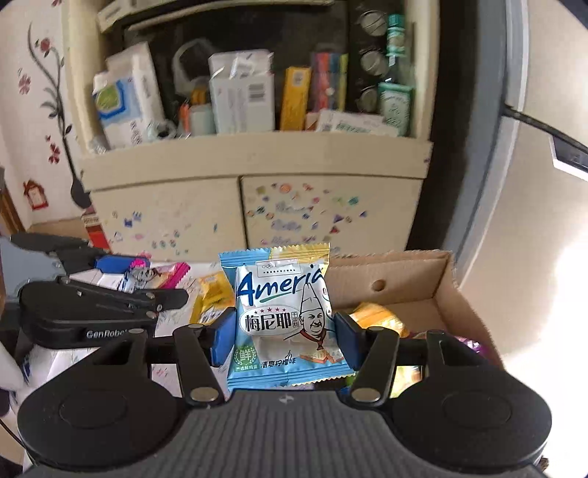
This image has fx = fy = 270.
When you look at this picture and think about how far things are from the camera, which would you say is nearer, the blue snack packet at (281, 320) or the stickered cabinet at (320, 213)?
The blue snack packet.
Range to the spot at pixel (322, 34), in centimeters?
30.4 cm.
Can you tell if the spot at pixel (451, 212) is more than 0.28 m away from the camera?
Yes.
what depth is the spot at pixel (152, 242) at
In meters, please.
0.426 m.
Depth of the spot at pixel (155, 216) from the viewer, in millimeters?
394 mm.
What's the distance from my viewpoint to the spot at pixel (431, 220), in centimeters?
46.3 cm.
